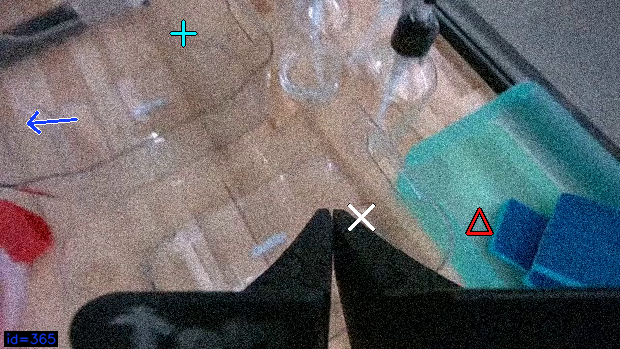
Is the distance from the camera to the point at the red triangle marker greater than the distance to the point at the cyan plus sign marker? No.
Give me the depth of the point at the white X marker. 34 cm.
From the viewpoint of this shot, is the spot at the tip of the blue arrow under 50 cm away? Yes.
